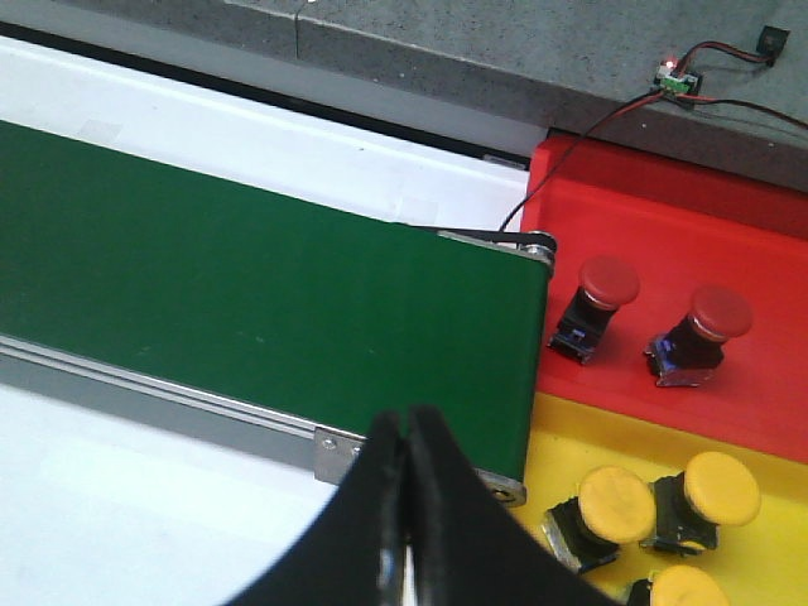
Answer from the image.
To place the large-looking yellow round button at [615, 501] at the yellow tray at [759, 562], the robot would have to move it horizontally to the right in the image.
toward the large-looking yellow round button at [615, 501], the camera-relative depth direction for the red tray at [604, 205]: closer
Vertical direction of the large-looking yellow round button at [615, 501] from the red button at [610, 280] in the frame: down
